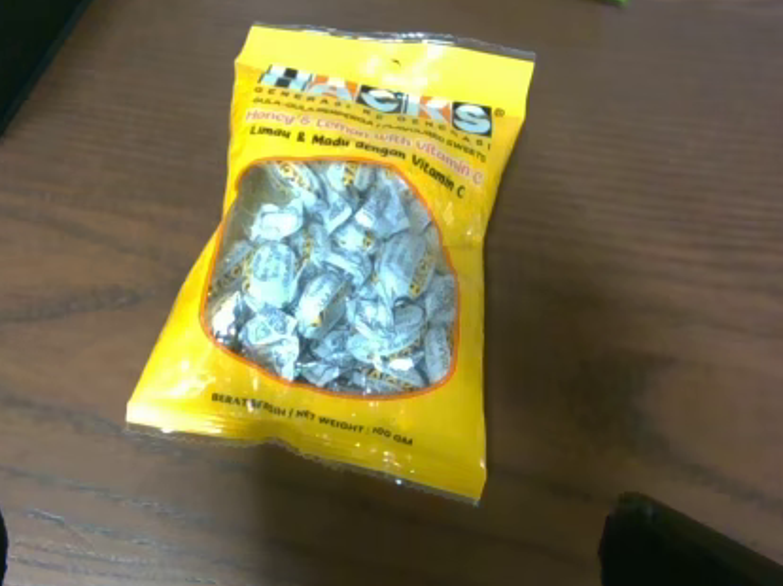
From fingertips to the yellow sweet packet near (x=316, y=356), what's the distance? A rough figure will do. 9 cm
